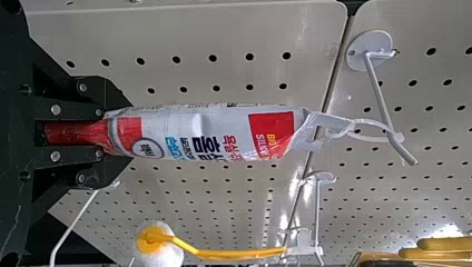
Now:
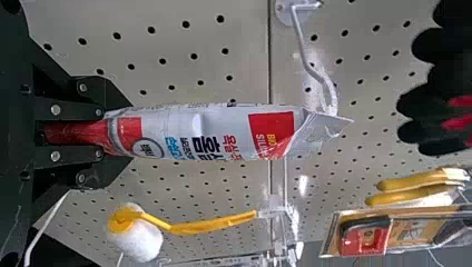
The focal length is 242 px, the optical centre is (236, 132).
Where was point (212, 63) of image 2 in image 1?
[266, 96]
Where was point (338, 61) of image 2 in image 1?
[397, 109]
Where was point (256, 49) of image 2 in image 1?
[315, 88]
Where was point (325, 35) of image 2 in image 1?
[390, 83]
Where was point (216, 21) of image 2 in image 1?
[281, 57]
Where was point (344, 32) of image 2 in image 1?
[412, 82]
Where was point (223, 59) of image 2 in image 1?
[278, 93]
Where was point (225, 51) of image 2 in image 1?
[282, 86]
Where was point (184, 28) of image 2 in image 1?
[246, 60]
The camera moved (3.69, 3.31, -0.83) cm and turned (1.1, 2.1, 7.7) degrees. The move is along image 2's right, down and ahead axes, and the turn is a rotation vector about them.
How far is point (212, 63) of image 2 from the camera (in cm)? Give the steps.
Match in image 1: (266, 96)
Lens distortion: small
With the camera's turn undone = (266, 96) rotated by (-1.1, -2.1, -7.7) degrees = (252, 98)
Parallax in x = 252 - 212 = 40 px
Pixels from centre = 252 - 236 = 16 px
Depth = (focal length * move right - pixels from centre * move ahead) / parallax = (242 * 3.69 - 16 * (-0.83)) / 40 = (892.98 - (-13.28)) / 40 = 906.26 / 40 = 22.7 cm
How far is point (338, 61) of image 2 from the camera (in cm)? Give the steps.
Match in image 1: (397, 109)
Lens distortion: small
With the camera's turn undone = (397, 109) rotated by (-1.1, -2.1, -7.7) degrees = (380, 94)
Parallax in x = 380 - 338 = 42 px
Pixels from centre = 380 - 236 = 144 px
Depth = (focal length * move right - pixels from centre * move ahead) / parallax = (242 * 3.69 - 144 * (-0.83)) / 42 = (892.98 - (-119.52)) / 42 = 1012.5 / 42 = 24.1 cm
